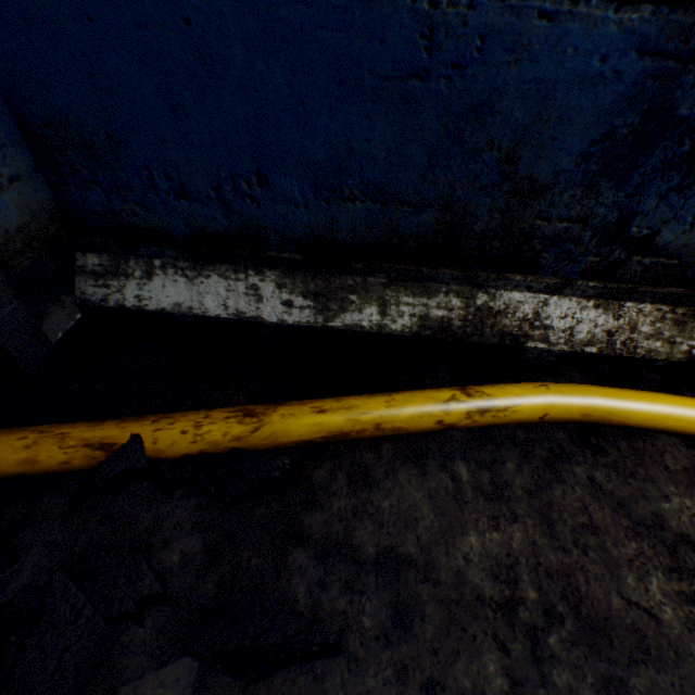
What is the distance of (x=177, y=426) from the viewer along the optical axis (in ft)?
1.94

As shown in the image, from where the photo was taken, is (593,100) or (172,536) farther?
(593,100)

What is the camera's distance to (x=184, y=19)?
0.54 metres

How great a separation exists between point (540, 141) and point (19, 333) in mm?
1047

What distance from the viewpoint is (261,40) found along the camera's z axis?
0.56m

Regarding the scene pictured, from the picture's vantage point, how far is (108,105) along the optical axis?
64 centimetres

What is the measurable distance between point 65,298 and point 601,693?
3.89ft

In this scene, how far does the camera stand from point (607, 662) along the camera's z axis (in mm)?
449

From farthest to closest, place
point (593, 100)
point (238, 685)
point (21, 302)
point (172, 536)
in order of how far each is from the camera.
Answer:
1. point (21, 302)
2. point (593, 100)
3. point (172, 536)
4. point (238, 685)

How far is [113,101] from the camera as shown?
2.07 ft

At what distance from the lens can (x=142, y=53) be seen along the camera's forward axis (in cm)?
58

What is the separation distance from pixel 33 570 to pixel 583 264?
1124 mm

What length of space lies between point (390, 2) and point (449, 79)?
14cm

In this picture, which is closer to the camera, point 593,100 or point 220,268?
point 593,100

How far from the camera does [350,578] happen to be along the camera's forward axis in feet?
1.64

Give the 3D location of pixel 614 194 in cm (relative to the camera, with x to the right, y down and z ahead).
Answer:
(51, -29, 67)

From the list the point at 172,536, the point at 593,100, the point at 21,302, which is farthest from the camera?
the point at 21,302

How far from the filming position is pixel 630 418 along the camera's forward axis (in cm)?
68

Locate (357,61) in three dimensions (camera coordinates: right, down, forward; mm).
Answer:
(17, -464, 563)

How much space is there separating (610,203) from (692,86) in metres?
0.19

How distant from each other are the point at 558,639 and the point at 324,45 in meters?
0.93

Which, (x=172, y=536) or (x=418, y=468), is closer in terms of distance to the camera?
(x=172, y=536)

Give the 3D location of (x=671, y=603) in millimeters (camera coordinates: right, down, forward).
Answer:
(466, 368, 500)
